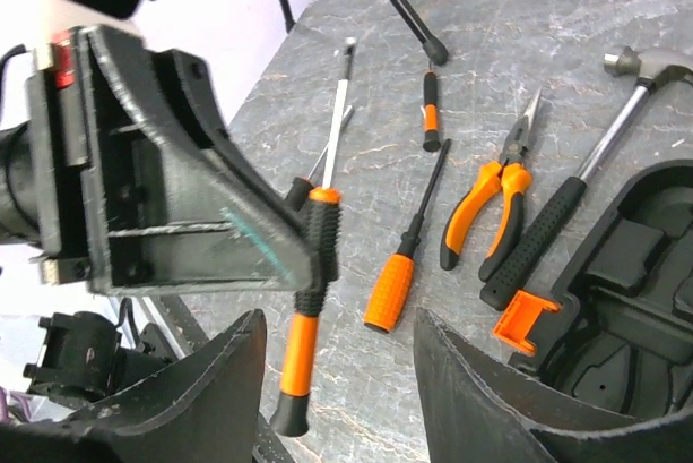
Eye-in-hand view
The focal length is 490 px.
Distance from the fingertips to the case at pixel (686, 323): 22.1 cm.
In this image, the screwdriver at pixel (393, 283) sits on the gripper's right.
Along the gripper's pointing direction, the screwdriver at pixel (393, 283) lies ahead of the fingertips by 15.5 cm.
